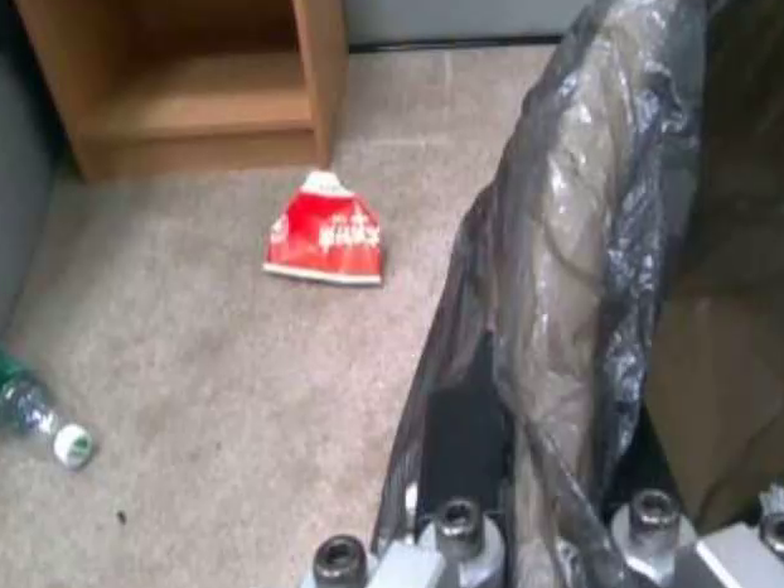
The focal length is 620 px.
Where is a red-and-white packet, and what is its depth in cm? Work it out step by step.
Pixel: (325, 239)
Endpoints: (276, 220), (380, 233)
Size in pixels = sqrt((380 - 276)^2 + (233 - 220)^2) = 105 px
Actual size: about 14.8 cm
Distance from the camera = focal length * actual size / size in pixels = 620 * 14.8 / 105 = 87.4 cm
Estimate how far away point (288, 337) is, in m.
0.800
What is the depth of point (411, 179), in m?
0.989
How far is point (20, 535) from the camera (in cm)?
62.9
